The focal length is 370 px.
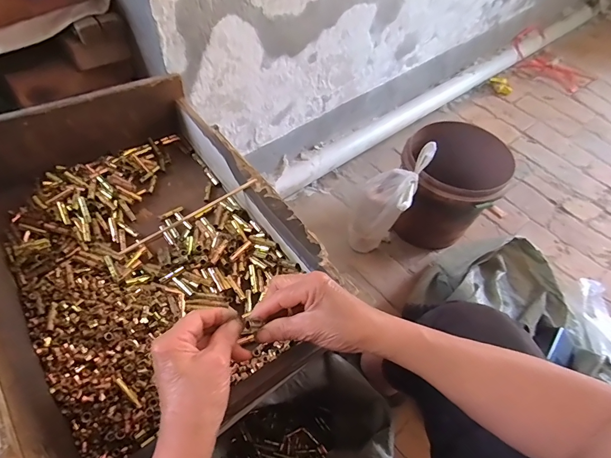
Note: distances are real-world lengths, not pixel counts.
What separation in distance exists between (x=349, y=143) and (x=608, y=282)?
2.680 ft

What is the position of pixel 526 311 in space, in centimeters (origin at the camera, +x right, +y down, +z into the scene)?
(46.5, 17.5, 80.7)

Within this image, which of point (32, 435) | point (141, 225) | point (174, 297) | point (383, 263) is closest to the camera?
point (32, 435)

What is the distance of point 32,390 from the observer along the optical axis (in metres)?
0.328

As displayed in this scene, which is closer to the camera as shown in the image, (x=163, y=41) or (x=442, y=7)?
(x=163, y=41)

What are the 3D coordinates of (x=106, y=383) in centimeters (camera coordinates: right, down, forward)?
(-21.2, 16.5, 38.0)

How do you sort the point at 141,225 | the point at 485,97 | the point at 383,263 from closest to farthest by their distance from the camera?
the point at 141,225, the point at 383,263, the point at 485,97

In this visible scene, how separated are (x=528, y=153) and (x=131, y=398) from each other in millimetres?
1444

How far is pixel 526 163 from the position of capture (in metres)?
1.321

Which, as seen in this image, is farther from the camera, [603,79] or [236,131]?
[603,79]

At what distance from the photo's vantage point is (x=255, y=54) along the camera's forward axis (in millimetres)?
807

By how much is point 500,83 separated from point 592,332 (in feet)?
3.593

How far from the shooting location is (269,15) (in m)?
0.765

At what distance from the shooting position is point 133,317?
1.438 feet

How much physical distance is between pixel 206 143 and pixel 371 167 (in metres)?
0.764

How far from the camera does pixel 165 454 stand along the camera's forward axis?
0.263 m

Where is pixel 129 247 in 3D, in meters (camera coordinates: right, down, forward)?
(-0.250, 0.027, 0.517)

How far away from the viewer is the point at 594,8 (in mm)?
1855

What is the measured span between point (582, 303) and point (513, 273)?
0.233m

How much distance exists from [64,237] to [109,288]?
11.6 centimetres

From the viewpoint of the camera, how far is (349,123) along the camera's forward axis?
124.6 cm

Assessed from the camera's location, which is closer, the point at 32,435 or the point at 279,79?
the point at 32,435

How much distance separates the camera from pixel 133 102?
0.589 m
